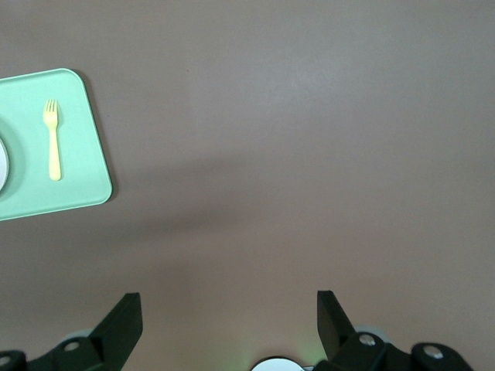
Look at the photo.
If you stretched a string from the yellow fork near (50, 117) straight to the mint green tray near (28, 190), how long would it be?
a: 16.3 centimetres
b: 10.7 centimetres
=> a: 16.3 centimetres
